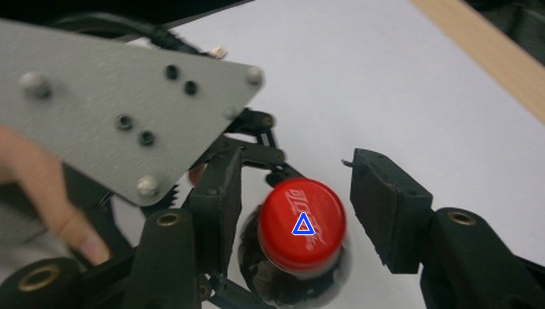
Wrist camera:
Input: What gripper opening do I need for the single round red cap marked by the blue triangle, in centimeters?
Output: 2.5 cm.
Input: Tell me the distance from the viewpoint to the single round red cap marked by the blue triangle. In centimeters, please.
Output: 7.8 cm.
